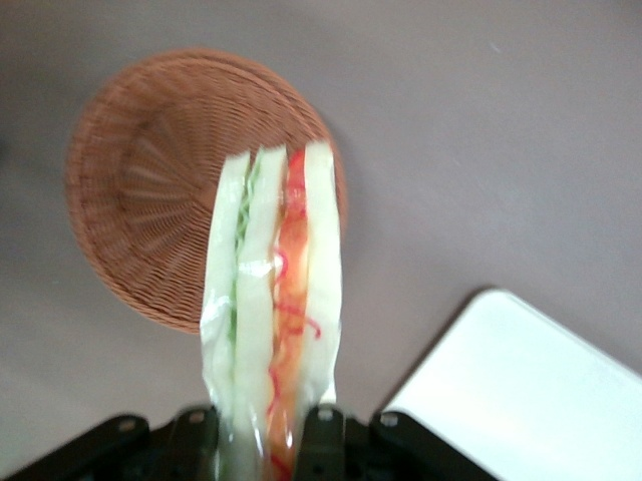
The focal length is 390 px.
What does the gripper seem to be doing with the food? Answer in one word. Moving
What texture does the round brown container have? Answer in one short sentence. It has a woven wicker texture.
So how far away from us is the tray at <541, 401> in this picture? About 496 millimeters.
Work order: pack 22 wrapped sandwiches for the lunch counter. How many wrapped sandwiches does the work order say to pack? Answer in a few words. 22 wrapped sandwiches
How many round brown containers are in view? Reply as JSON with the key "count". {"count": 1}
